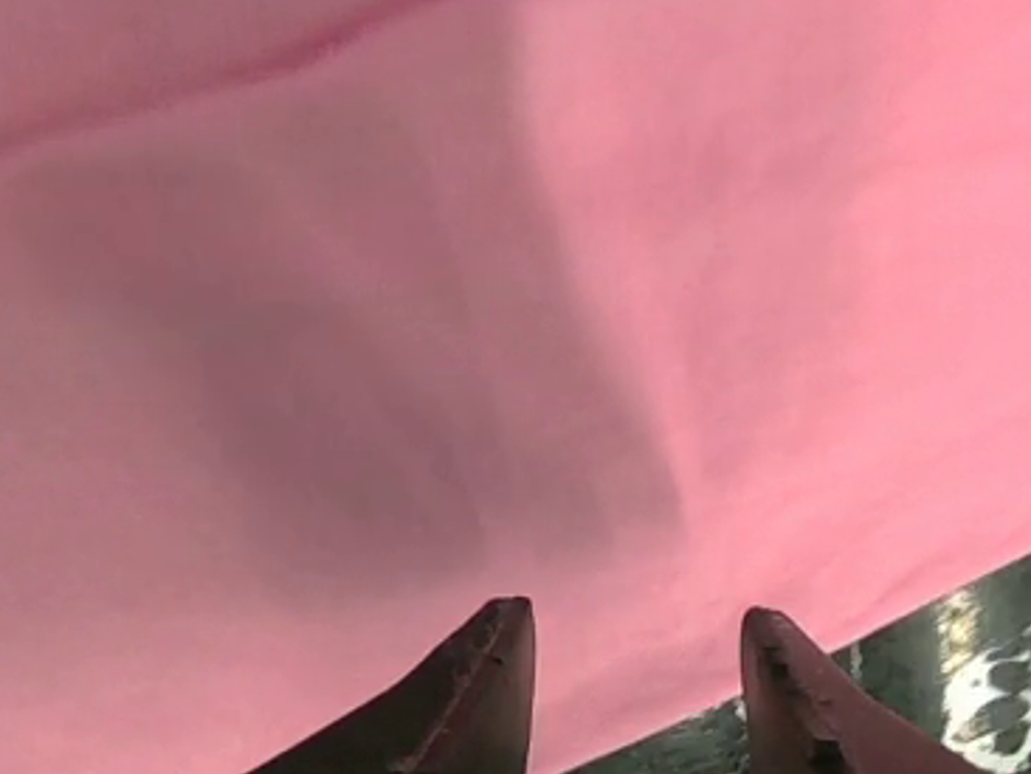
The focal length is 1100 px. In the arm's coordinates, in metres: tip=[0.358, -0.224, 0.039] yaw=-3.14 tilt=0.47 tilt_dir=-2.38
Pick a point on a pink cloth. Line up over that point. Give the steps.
Pink cloth: pixel (314, 229)
Going straight down, the gripper lands at: (588, 544)
Gap right in the picture ≈ -0.033 m
Gap up in the picture ≈ 0.053 m
Picture right, in the arm's axes = (cos(yaw), sin(yaw)) = (cos(-3.14), sin(-3.14)) = (-1.000, -0.002)
Picture up, in the arm's axes = (-sin(yaw), cos(yaw)) = (0.002, -1.000)
Move = gap right * picture right + gap up * picture up = -0.033 * (-1.000, -0.002) + 0.053 * (0.002, -1.000) = (0.033, -0.053) m
Target = tip + move = (0.358, -0.224) + (0.033, -0.053) = (0.391, -0.277) m
Distance to move = sqrt(0.033^2 + (-0.053)^2) = 0.062 m
Lined up before moving (within 0.02 m)? 0.062 >= 0.02, so no
